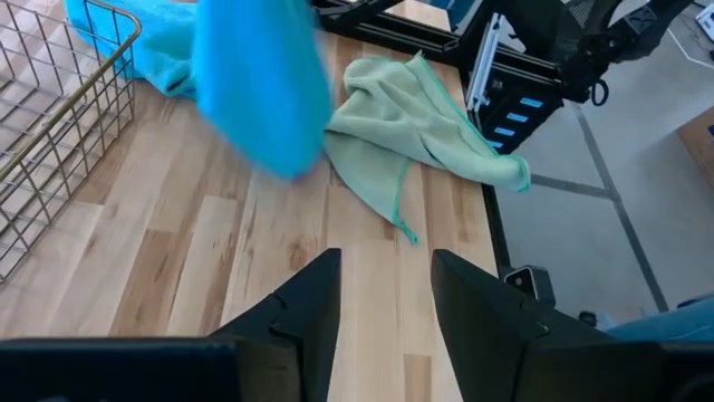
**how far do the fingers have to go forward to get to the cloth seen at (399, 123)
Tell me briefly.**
Approx. 0.396m.

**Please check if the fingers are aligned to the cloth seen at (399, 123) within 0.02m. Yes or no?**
no

